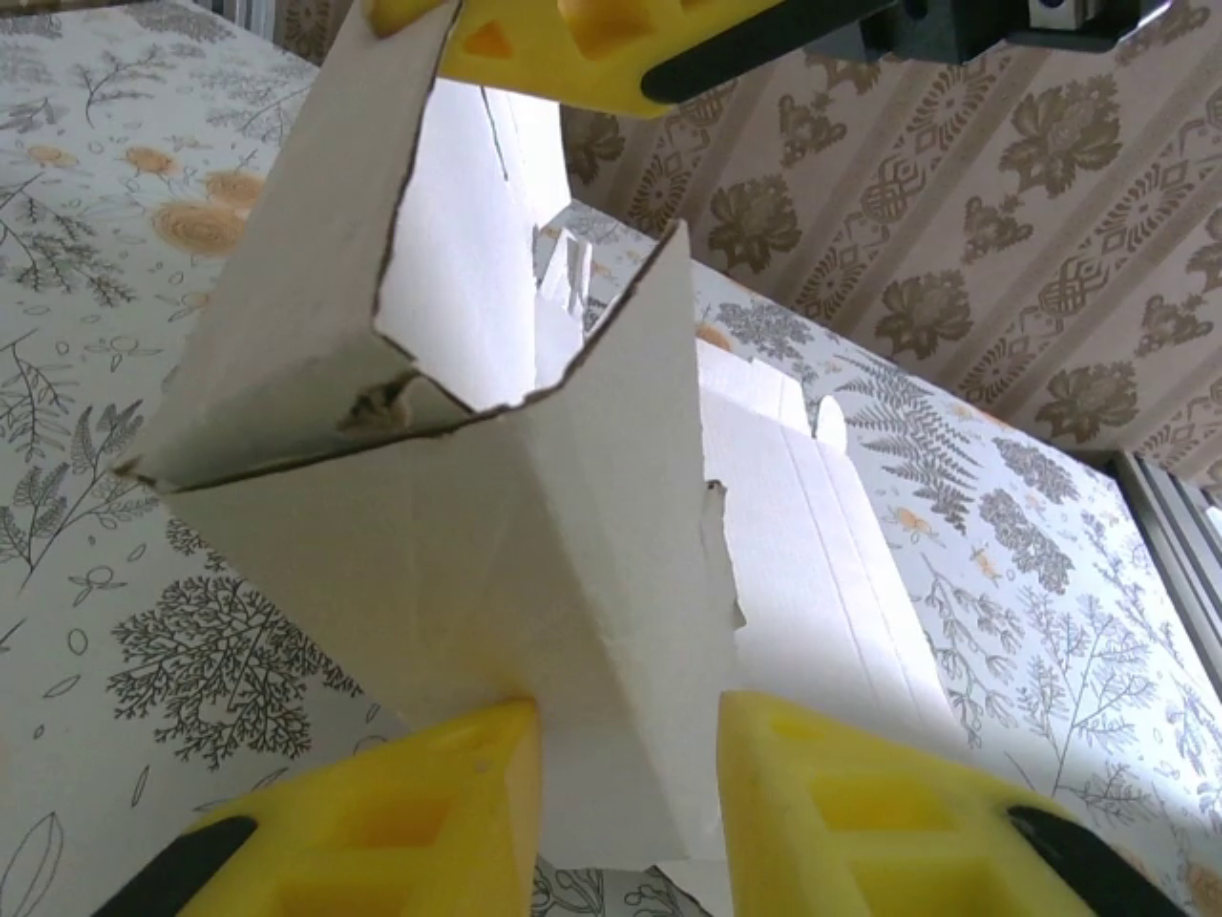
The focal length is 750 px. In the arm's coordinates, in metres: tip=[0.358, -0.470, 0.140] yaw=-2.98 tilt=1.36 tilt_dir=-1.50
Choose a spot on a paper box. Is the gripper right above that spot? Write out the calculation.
Paper box: pixel (478, 554)
Spot straight below the gripper: (631, 732)
Offset right in the picture: about -0.026 m
Offset up in the picture: about -0.004 m
Picture right, in the arm's axes = (cos(yaw), sin(yaw)) = (cos(-2.98), sin(-2.98)) = (-0.987, -0.161)
Picture up, in the arm's axes = (-sin(yaw), cos(yaw)) = (0.161, -0.987)
Move = offset right * picture right + offset up * picture up = -0.026 * (-0.987, -0.161) + (-0.004) * (0.161, -0.987) = (0.025, 0.008) m
Target = tip + move = (0.358, -0.470) + (0.025, 0.008) = (0.383, -0.462) m
Distance to move = sqrt(0.025^2 + 0.008^2) = 0.026 m
Lined up (within 0.02 m)? 0.026 >= 0.02, so no
